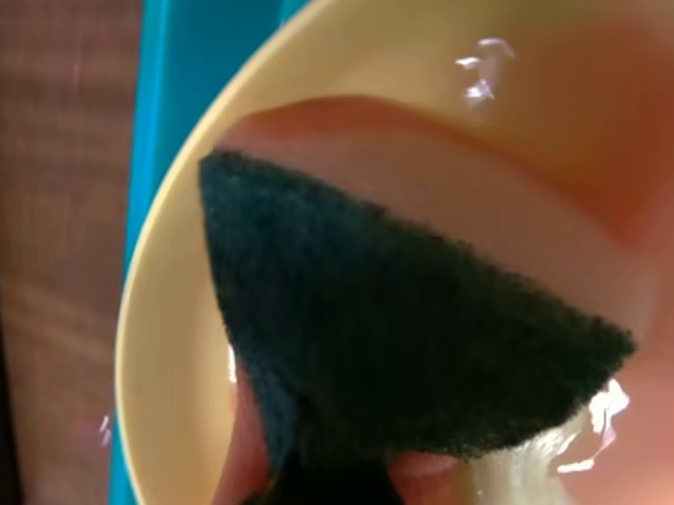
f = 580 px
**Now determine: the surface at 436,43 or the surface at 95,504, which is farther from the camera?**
the surface at 95,504

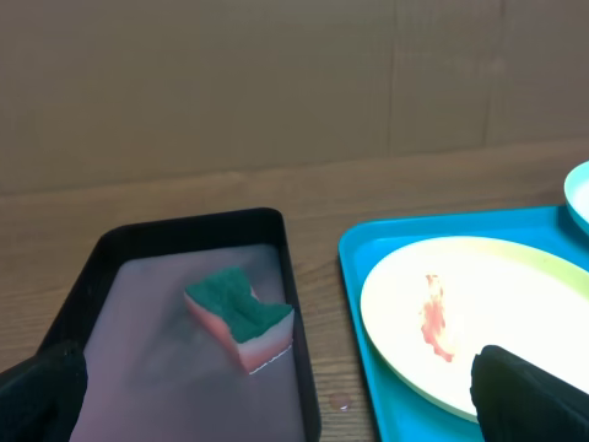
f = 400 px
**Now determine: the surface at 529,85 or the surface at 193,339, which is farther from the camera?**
the surface at 529,85

